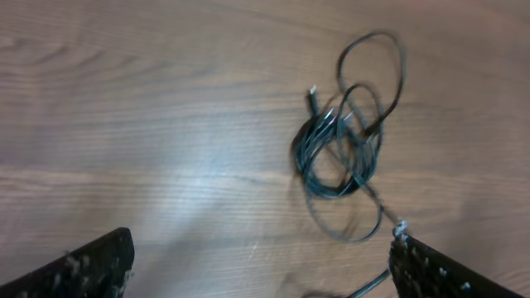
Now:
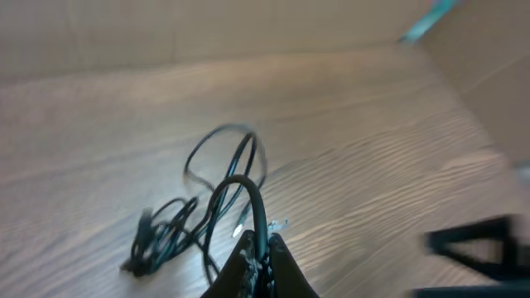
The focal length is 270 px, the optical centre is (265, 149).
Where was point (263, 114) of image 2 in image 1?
[410, 42]
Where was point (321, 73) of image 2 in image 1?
[474, 27]
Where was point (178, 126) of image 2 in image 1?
[332, 14]
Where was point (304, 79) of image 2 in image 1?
[456, 25]
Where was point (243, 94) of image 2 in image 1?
[397, 12]
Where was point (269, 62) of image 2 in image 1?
out of view
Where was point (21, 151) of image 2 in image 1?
out of view
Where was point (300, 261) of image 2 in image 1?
[405, 199]
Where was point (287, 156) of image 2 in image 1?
[421, 95]
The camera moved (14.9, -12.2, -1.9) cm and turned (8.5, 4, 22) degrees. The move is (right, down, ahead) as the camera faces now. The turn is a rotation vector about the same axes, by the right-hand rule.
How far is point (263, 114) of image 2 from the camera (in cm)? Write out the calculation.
In image 1: (410, 42)
Lens distortion: small
With the camera's turn undone = (410, 42) rotated by (-8.5, -4, -22) degrees = (341, 49)
Disparity in x = 341 − 263 = 78 px
Pixels from centre = 341 − 265 = 76 px
Depth = (focal length × move right − pixels from centre × move ahead) ÷ disparity = (270 × 14.9 − 76 × (-1.9)) ÷ 78 = (4023 − (-144.4)) ÷ 78 = 4167.4 ÷ 78 = 53.4 cm
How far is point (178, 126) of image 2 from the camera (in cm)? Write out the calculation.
In image 1: (332, 14)
Lens distortion: small
With the camera's turn undone = (332, 14) rotated by (-8.5, -4, -22) degrees = (265, 51)
Disparity in x = 265 − 178 = 87 px
Pixels from centre = 265 − 265 = 0 px
Depth = (focal length × move right − pixels from centre × move ahead) ÷ disparity = (270 × 14.9 − 0 × (-1.9)) ÷ 87 = (4023 − 0) ÷ 87 = 4023 ÷ 87 = 46.2 cm
